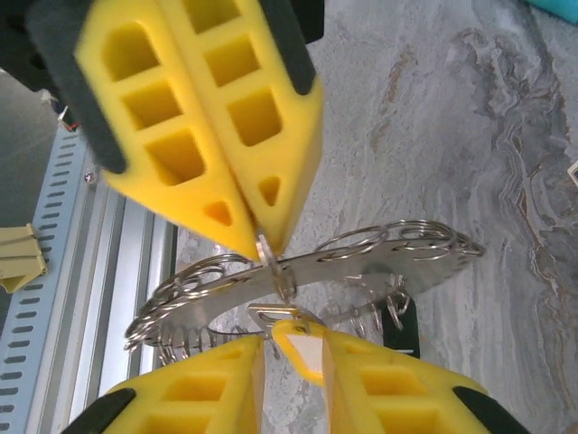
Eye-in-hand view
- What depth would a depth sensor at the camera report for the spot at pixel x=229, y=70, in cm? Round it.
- 8 cm.
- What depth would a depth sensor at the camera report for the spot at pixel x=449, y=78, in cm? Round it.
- 31 cm.
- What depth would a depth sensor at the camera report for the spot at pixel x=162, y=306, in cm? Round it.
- 11 cm.
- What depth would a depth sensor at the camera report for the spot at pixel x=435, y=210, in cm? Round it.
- 26 cm.
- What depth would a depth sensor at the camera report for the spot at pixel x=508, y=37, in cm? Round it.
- 31 cm.
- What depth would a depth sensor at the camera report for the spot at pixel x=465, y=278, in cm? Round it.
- 23 cm.
